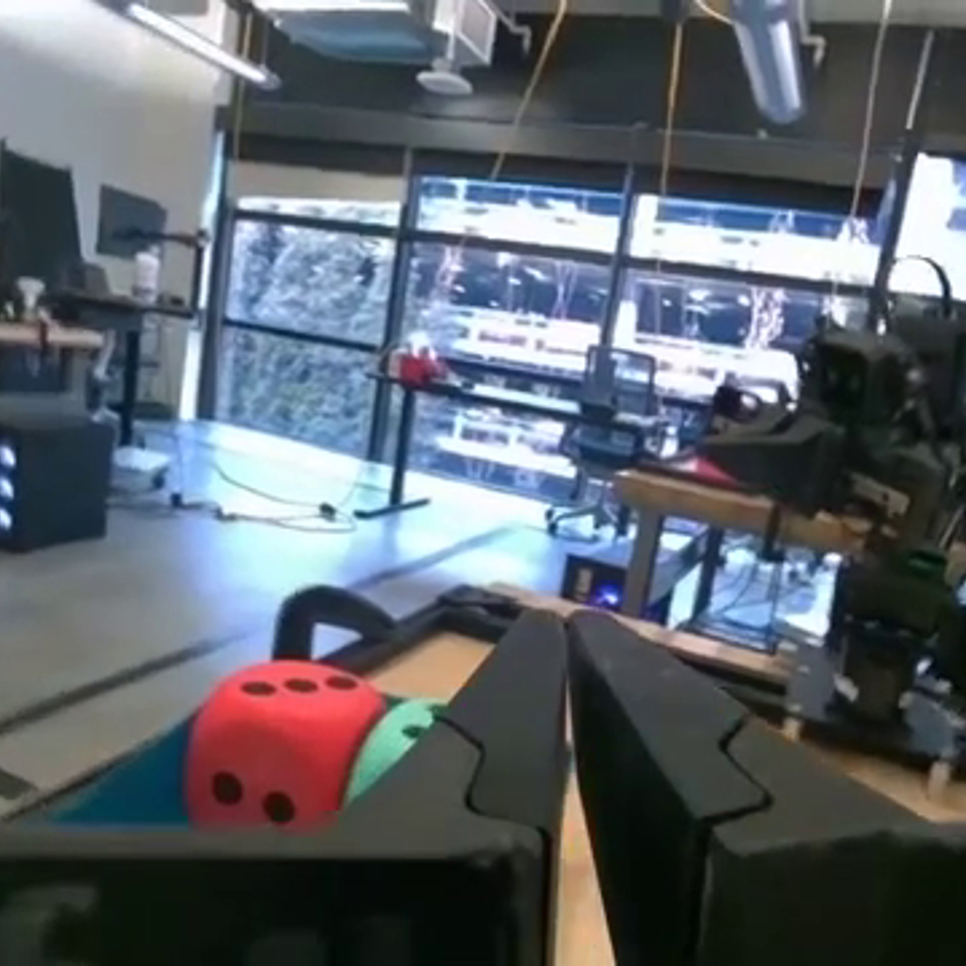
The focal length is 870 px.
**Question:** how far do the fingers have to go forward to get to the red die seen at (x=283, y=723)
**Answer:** 24.2 cm

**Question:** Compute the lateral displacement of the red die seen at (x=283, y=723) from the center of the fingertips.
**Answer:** left: 10.8 cm

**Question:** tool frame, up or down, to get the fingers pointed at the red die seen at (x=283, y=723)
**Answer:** down

